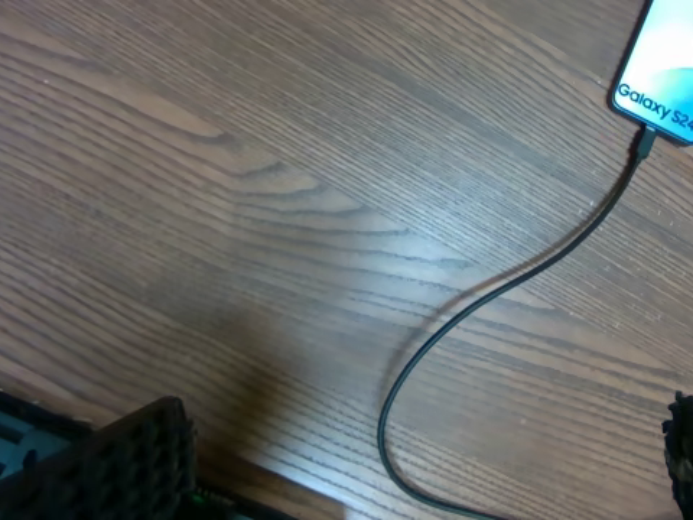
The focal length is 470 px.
fingertip-to-phone lateral offset (m; use signs: + is right): +0.19
depth reading for the phone (m): 0.34
vertical aim offset for the phone, gripper frame (m; use signs: + is down): -0.06
